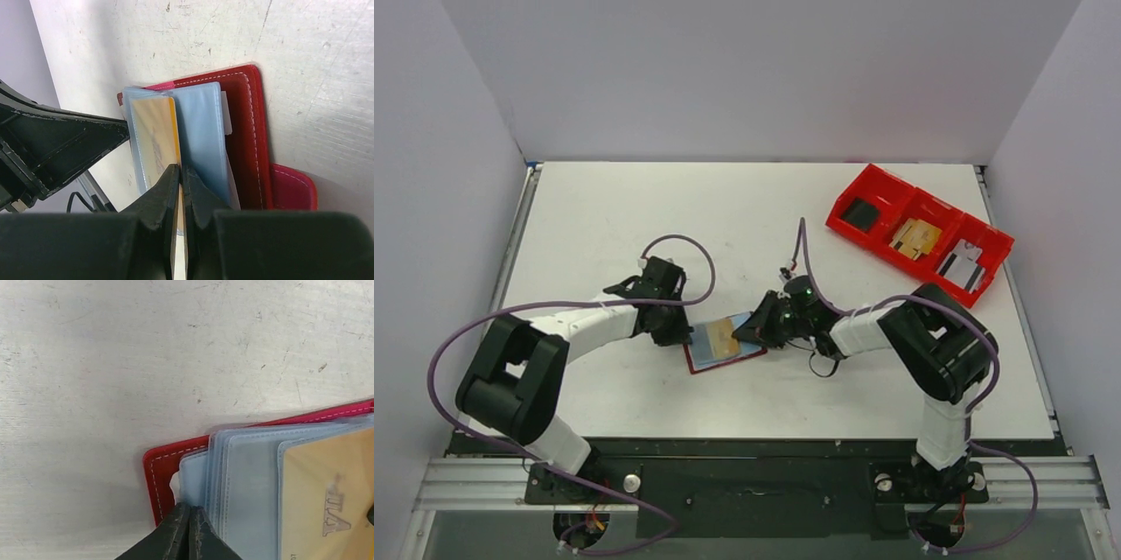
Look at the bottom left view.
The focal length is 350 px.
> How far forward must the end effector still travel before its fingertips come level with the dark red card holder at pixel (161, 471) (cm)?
0.7 cm
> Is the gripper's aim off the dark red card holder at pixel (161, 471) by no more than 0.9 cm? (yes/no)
No
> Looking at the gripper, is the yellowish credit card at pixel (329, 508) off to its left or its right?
Right
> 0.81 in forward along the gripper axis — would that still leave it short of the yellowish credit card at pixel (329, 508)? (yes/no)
No
